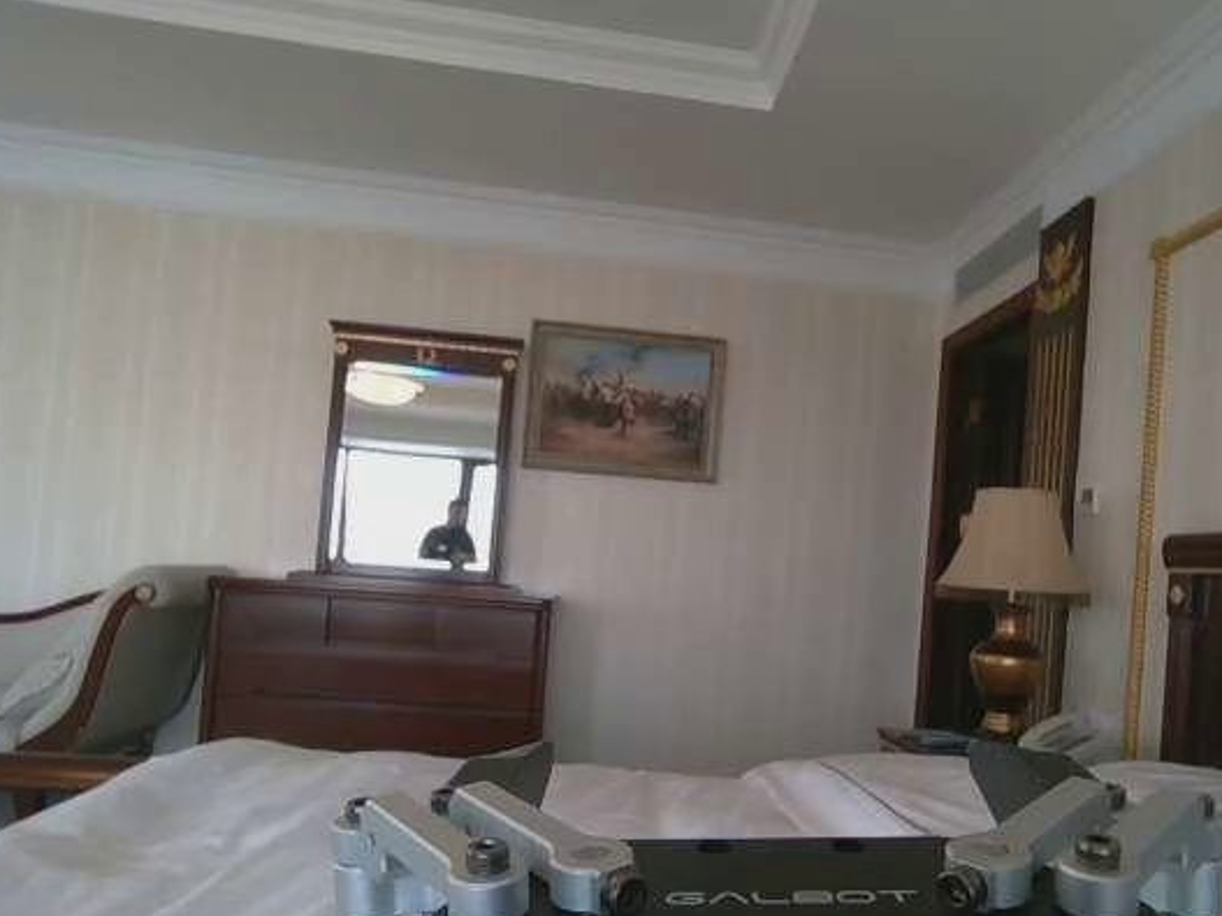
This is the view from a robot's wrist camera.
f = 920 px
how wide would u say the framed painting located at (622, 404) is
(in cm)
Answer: 77.4 cm
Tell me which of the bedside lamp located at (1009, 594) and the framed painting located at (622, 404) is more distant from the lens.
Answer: the framed painting
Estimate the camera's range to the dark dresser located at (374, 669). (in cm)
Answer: 314.3 cm
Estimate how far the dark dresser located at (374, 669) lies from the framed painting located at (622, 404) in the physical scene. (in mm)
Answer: 1416 mm
